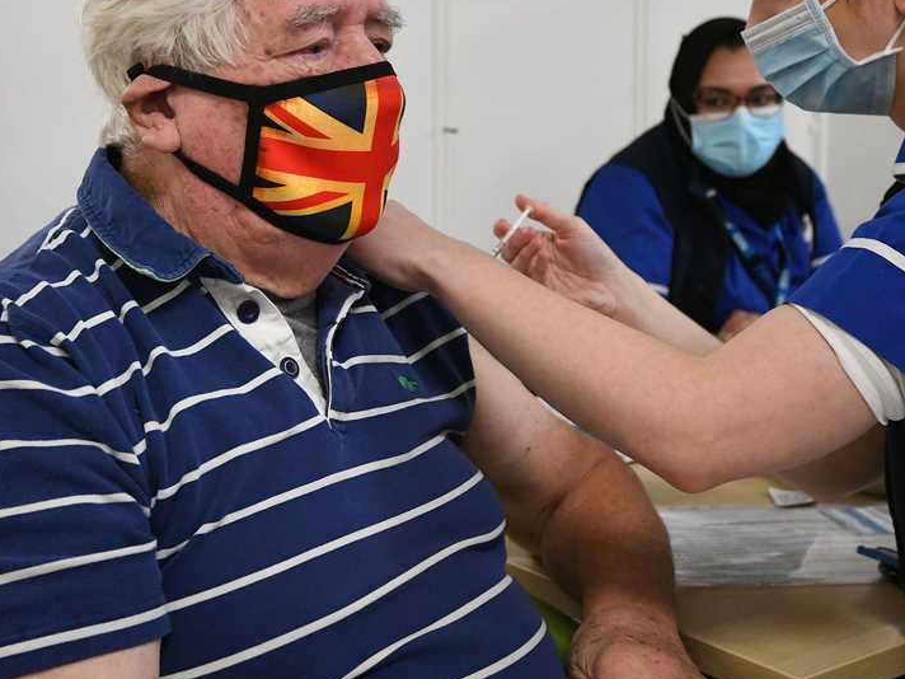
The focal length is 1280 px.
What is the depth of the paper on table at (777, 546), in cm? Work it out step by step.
Opposite edges: (671, 544), (895, 544)
Physical size: about 28.0 cm
Size in pixels = 895 - 671 = 224 px
Distance = focal length * physical size / size in pixels = 1280 * 28.0 / 224 = 160.0 cm
